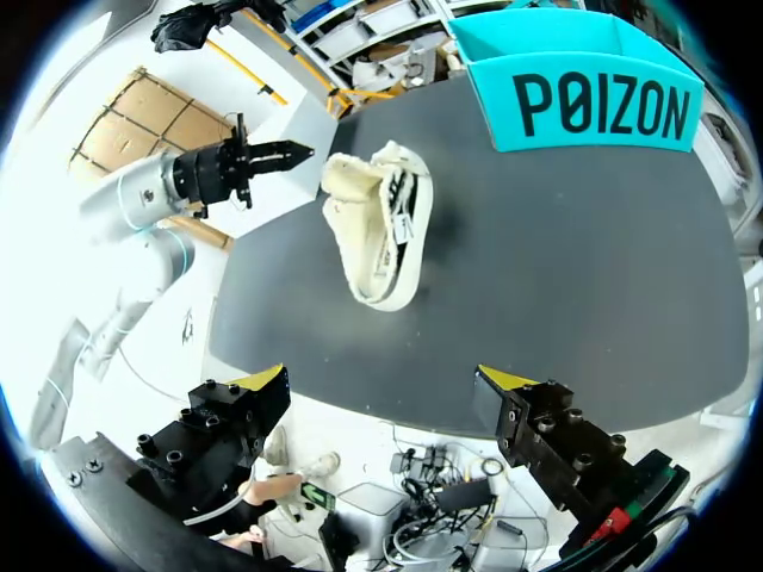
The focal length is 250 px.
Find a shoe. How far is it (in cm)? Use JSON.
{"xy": [361, 191], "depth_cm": 32.7}
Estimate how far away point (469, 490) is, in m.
0.637
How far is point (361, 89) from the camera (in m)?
1.955
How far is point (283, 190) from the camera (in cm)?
47.8
